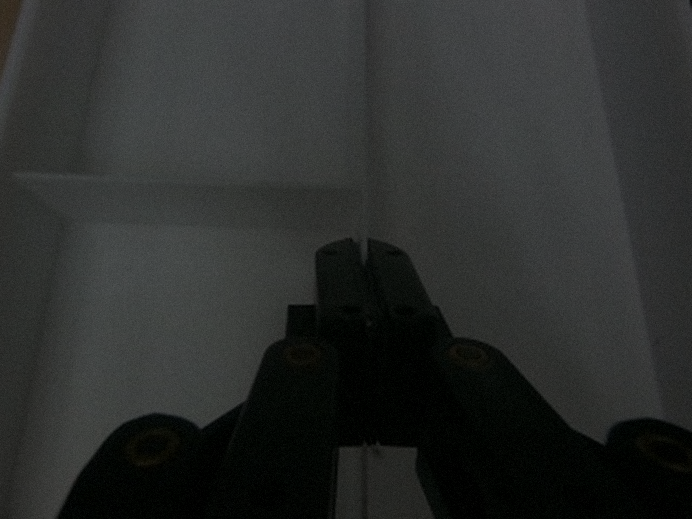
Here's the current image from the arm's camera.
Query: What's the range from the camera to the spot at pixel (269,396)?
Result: Seen from the camera, the spot at pixel (269,396) lies at a depth of 6.4 centimetres.
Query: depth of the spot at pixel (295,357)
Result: The photo places the spot at pixel (295,357) at a depth of 7.4 centimetres.
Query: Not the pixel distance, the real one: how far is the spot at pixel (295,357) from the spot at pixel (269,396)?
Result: The actual distance between the spot at pixel (295,357) and the spot at pixel (269,396) is close to 1.1 centimetres.
